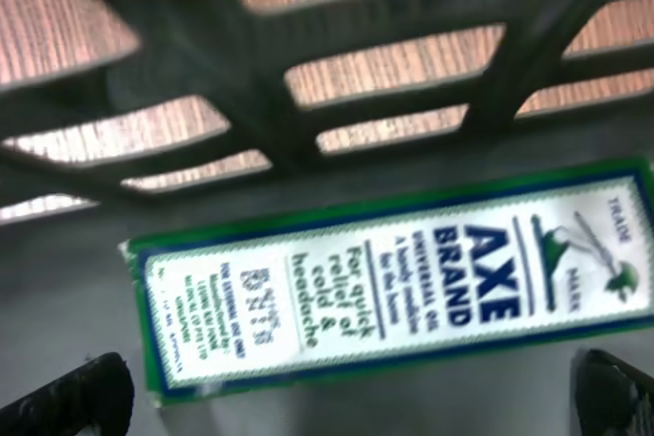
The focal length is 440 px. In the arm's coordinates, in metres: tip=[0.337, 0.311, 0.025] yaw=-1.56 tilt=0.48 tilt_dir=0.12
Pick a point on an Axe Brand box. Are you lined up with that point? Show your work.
Axe Brand box: pixel (410, 282)
Where the gripper would land: (355, 366)
Gap right in the image ≈ 0.011 m
Gap up in the image ≈ 0.024 m
Image right, in the arm's axes = (cos(yaw), sin(yaw)) = (cos(-1.56), sin(-1.56)) = (0.011, -1.000)
Image up, in the arm's axes = (-sin(yaw), cos(yaw)) = (1.000, 0.011)
Move = gap right × image right + gap up × image up = 0.011 × (0.011, -1.000) + 0.024 × (1.000, 0.011) = (0.024, -0.011) m
New position = tip + move = (0.337, 0.311) + (0.024, -0.011) = (0.361, 0.300) m
Length of the move = √(0.024² + (-0.011)²) = 0.026 m
Lined up (within 0.02 m)? 0.026 ≥ 0.02, so no
